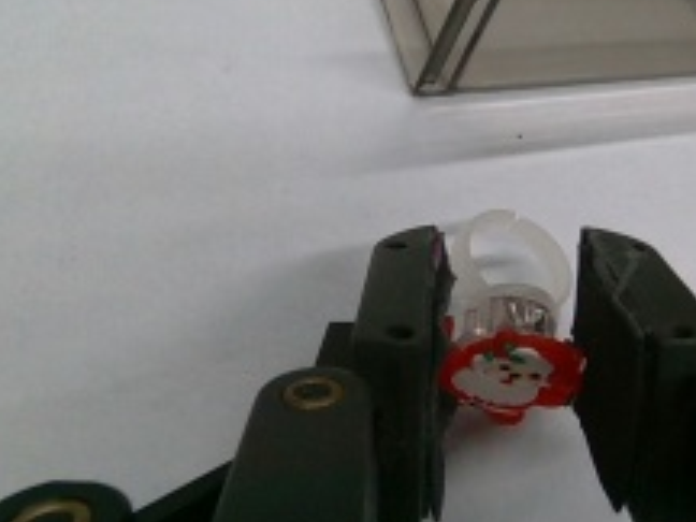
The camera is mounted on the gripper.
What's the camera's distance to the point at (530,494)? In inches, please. 4.2
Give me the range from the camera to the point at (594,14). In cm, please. 11.7
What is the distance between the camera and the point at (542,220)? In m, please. 0.127
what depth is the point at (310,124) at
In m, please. 0.127
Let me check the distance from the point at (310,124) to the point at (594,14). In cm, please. 5.3
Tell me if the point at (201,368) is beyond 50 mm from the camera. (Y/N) Y
